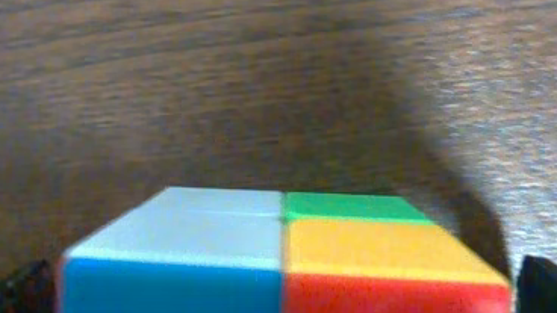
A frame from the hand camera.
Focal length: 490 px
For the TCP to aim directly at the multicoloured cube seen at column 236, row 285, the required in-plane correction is 0.1 inches left and 1.3 inches up.
